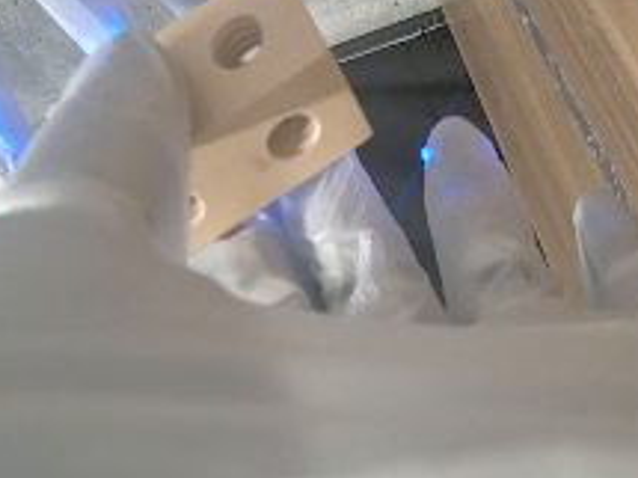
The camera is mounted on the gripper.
**Question:** between the spot at (627, 4) and the spot at (274, 141) which is further from camera
**Answer:** spot at (627, 4)

**Question:** Which is at a greater distance from the camera, the spot at (221, 25) or the spot at (606, 99)?
**Answer:** spot at (606, 99)

**Question:** Can you tell how far the block at (256, 90) is from the camera, in centimeters? Number only.
**Answer:** 14.1

